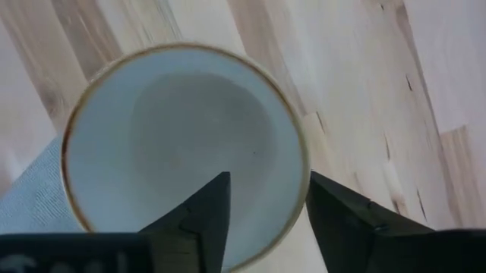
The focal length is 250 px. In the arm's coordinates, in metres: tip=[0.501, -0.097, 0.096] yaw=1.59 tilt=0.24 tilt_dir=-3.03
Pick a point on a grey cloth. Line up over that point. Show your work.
Grey cloth: pixel (34, 205)
Where the gripper would land: (259, 144)
Gap right in the image ≈ -0.188 m
Gap up in the image ≈ -0.049 m
Image right, in the arm's axes = (cos(yaw), sin(yaw)) = (cos(1.59), sin(1.59)) = (-0.019, 1.000)
Image up, in the arm's axes = (-sin(yaw), cos(yaw)) = (-1.000, -0.019)
Move = gap right × image right + gap up × image up = -0.188 × (-0.019, 1.000) + (-0.049) × (-1.000, -0.019) = (0.053, -0.187) m
Target = tip + move = (0.501, -0.097) + (0.053, -0.187) = (0.554, -0.284) m
Distance to move = √(0.053² + (-0.187)²) = 0.194 m
Already lined up (within 0.02 m)? 0.194 ≥ 0.02, so no
